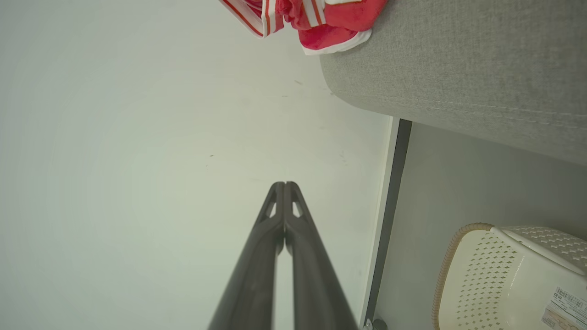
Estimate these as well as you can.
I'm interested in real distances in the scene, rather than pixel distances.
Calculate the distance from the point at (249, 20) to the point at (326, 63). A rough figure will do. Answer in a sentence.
Taking depth into account, the point at (249, 20) and the point at (326, 63) are 165 mm apart.
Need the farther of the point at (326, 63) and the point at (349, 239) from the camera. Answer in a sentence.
When the point at (326, 63) and the point at (349, 239) are compared by camera distance, the farther is the point at (349, 239).
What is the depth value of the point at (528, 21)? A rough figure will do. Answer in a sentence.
The distance between the lens and the point at (528, 21) is 92 mm.
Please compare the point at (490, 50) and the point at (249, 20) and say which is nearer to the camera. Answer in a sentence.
Of the two, the point at (490, 50) and the point at (249, 20), the one nearest the camera is the point at (490, 50).
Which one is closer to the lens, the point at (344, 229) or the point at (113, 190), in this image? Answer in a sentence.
Of the point at (344, 229) and the point at (113, 190), nearest the camera position is the point at (113, 190).
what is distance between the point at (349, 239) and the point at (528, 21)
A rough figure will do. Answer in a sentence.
The actual distance between the point at (349, 239) and the point at (528, 21) is close to 777 mm.
